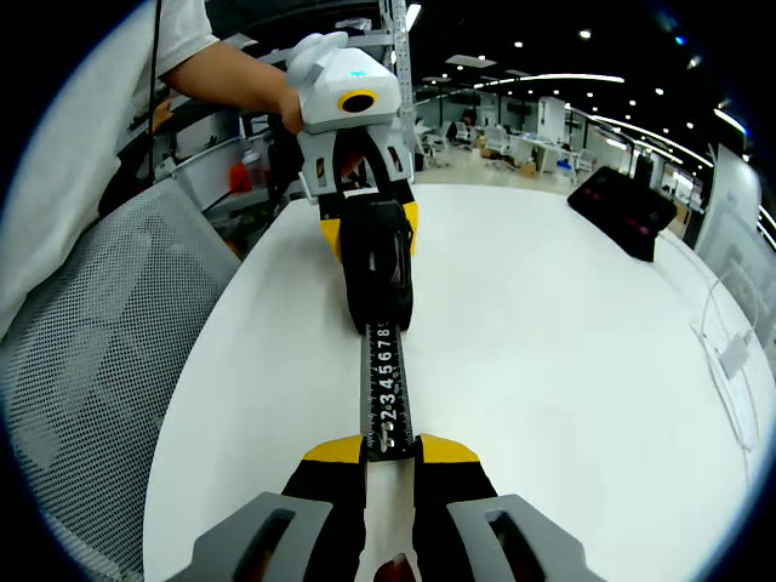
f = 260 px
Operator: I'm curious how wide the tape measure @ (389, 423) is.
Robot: 2.1 centimeters
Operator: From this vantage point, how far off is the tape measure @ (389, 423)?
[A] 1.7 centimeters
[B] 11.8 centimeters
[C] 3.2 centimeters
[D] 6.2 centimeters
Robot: B
